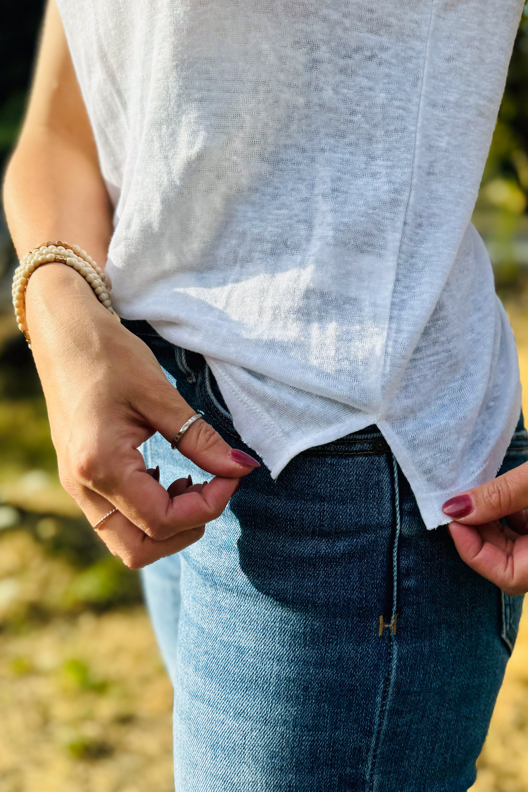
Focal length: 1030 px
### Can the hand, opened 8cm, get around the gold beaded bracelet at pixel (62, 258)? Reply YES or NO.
YES

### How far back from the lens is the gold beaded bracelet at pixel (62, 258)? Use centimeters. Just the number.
70.8

